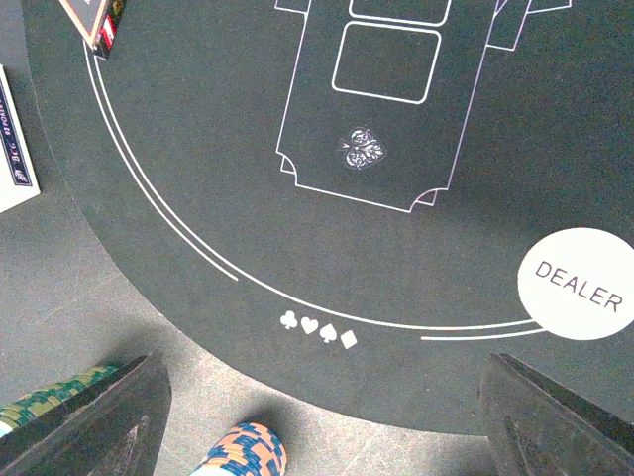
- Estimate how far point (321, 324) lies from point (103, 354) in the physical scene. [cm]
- Close to 14.5 centimetres.
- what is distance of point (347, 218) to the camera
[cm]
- Roughly 19.1 centimetres.
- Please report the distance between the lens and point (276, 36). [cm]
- It's about 19.6 centimetres away.
